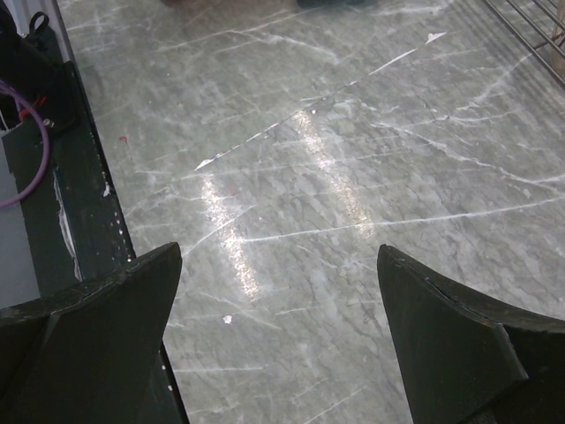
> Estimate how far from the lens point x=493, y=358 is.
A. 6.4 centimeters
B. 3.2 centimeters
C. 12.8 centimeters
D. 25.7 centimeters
A
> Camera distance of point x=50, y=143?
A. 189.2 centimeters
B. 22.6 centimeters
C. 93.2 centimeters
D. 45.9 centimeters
D
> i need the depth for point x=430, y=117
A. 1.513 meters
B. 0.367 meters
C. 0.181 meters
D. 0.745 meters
B
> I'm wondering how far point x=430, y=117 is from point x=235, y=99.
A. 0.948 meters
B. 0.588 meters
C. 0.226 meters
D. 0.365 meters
C
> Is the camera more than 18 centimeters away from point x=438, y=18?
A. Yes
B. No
A
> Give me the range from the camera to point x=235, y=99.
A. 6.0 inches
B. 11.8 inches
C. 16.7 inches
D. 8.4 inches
C
